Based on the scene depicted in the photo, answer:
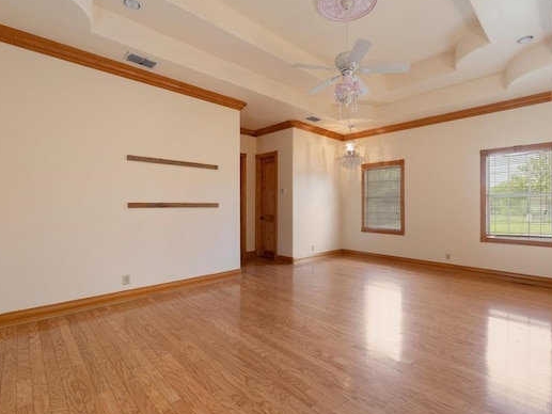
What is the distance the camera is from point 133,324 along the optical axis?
3.01 metres

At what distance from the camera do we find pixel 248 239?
21.9 feet

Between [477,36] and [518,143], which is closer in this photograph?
[477,36]

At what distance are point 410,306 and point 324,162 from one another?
12.8 feet

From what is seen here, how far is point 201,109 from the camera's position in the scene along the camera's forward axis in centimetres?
443

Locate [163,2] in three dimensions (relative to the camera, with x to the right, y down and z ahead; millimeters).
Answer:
(-1095, -2016, 2872)

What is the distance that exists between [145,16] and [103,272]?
2.93 metres

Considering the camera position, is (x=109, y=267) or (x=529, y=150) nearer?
(x=109, y=267)

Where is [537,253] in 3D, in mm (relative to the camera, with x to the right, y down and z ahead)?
(4066, 719, 4247)

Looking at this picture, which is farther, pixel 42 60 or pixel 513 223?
pixel 513 223

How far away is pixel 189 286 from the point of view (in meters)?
4.31

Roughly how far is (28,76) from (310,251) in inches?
202

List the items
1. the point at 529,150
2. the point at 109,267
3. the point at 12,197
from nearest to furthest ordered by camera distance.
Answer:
the point at 12,197, the point at 109,267, the point at 529,150

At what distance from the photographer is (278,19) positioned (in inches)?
132

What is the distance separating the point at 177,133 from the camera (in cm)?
420

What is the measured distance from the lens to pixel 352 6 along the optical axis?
2.95 metres

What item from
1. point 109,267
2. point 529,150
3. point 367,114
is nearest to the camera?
point 109,267

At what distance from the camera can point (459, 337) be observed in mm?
2567

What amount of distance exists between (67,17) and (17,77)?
0.87 m

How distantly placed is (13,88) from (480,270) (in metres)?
6.86

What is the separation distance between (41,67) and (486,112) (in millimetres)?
6311

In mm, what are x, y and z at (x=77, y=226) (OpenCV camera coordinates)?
(-2239, 221, 3398)

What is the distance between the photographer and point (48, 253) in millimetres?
3226
